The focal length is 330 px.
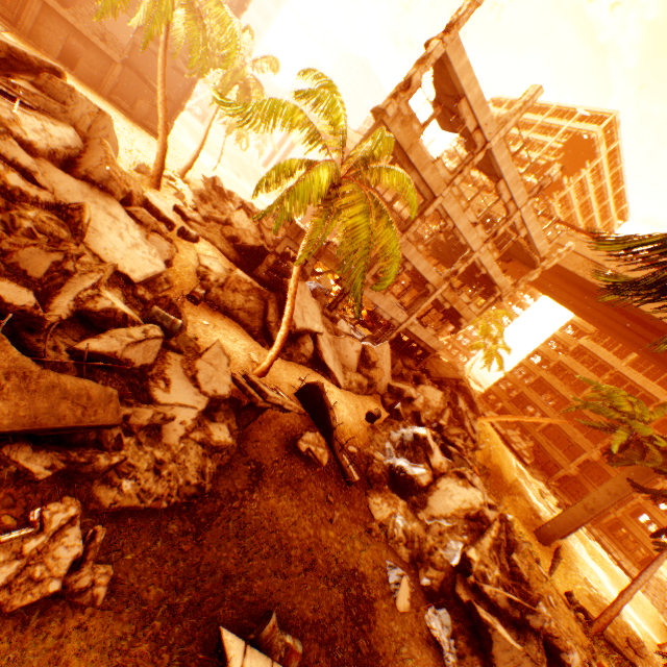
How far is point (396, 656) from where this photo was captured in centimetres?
735

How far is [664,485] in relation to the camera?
122 ft

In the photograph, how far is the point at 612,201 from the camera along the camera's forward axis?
5916 cm

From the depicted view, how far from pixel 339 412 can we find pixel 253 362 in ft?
13.0

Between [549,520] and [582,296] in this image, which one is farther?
[582,296]

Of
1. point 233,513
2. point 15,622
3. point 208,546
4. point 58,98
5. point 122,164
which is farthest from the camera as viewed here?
point 122,164

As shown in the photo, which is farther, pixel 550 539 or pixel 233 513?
pixel 550 539

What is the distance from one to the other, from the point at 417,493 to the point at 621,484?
73.8 ft

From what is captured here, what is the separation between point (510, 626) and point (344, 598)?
5380 millimetres

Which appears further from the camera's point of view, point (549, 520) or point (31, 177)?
point (549, 520)

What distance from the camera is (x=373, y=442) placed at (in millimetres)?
13859

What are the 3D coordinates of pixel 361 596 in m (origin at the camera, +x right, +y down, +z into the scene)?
(0.66, 6.25, 7.92)

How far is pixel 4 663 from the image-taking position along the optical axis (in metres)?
3.45

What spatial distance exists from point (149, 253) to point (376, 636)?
1235cm

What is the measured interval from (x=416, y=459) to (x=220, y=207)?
18991 millimetres

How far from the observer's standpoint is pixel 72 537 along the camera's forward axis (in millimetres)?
4168

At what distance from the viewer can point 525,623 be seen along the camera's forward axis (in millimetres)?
9375

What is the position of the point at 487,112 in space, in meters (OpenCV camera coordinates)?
(6.78, -9.77, 14.72)

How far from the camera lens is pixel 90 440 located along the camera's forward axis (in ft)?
19.2

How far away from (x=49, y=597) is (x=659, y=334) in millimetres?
37023

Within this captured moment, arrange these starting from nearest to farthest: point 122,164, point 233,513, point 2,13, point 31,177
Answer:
point 233,513
point 31,177
point 122,164
point 2,13

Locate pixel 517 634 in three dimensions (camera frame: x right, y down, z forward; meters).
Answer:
(5.11, 8.35, 9.27)

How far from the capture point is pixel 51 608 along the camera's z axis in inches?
157
